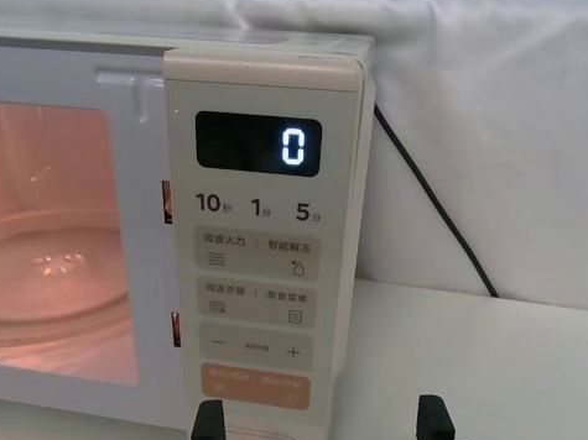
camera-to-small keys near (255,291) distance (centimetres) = 24
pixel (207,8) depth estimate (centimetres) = 46
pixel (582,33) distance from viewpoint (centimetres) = 41
